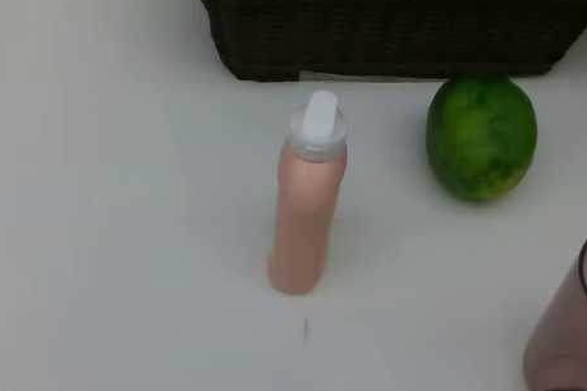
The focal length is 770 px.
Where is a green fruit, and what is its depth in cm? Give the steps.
Location: (481, 137)
Endpoints: (481, 77), (481, 202)
Size in the image = 202 - 77 = 125 px
True size ~ 7.4 cm
Distance from the camera = focal length * true size / size in the image = 770 * 7.4 / 125 = 45.6 cm
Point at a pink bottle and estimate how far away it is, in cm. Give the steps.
Location: (306, 202)
Endpoints: (277, 186), (336, 198)
Size in the image = sqrt((336 - 277)**2 + (198 - 186)**2) = 60 px
True size ~ 2.9 cm
Distance from the camera = focal length * true size / size in the image = 770 * 2.9 / 60 = 37.2 cm
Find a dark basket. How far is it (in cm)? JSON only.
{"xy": [406, 9], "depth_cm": 48.0}
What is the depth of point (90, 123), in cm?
50.0
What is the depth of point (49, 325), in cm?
41.3
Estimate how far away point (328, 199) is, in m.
0.371
